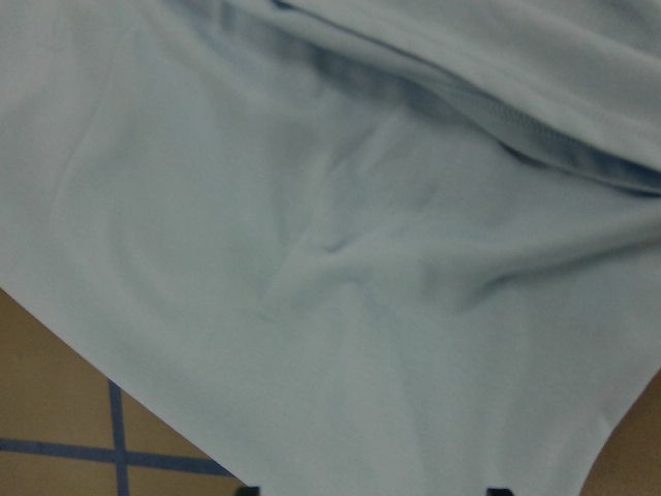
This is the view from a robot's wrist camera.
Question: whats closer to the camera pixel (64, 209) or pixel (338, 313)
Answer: pixel (338, 313)

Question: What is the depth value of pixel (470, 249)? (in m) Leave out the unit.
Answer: 0.249

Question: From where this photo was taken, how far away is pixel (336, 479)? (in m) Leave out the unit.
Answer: 0.268

